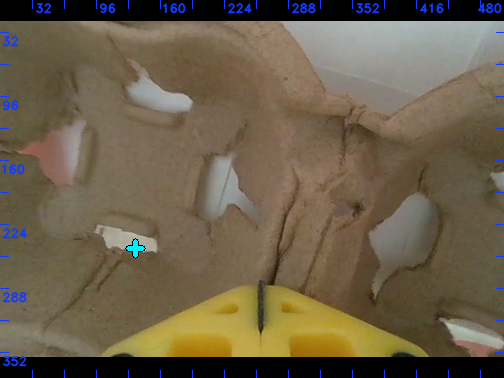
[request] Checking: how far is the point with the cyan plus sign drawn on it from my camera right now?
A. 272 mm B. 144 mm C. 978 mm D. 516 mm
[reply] B. 144 mm
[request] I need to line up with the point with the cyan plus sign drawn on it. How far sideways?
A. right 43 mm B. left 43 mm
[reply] B. left 43 mm
